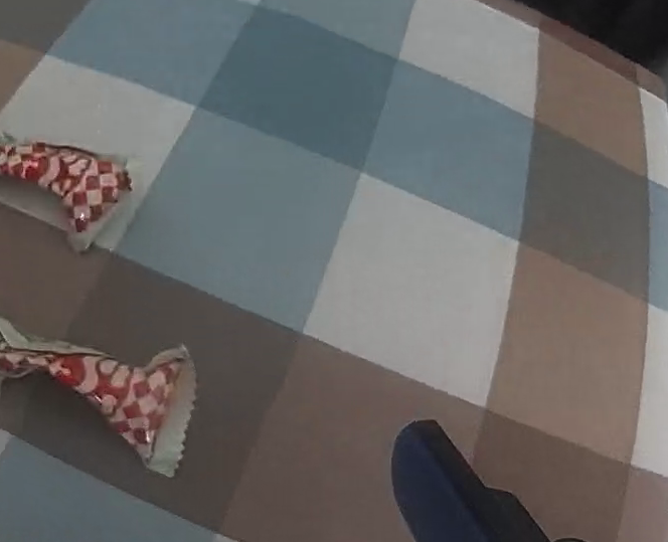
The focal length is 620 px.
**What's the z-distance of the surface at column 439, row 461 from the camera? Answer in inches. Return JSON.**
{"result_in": 4.0}

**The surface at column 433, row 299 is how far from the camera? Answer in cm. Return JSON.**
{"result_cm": 20.2}

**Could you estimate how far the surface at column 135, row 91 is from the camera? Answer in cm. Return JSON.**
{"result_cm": 20.9}

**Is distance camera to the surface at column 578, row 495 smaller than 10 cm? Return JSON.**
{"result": false}

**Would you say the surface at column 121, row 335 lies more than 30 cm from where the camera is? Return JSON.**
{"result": false}

